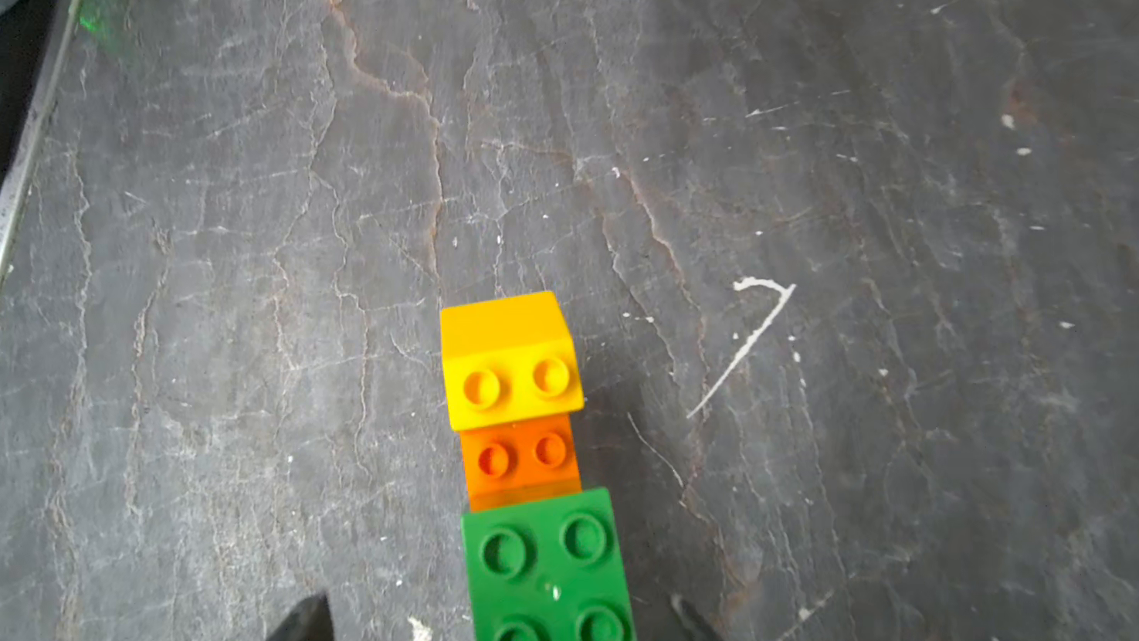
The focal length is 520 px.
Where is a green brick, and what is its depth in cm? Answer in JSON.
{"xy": [546, 577], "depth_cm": 10.4}
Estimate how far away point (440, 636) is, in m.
0.19
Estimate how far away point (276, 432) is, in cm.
20.3
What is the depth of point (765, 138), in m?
0.23
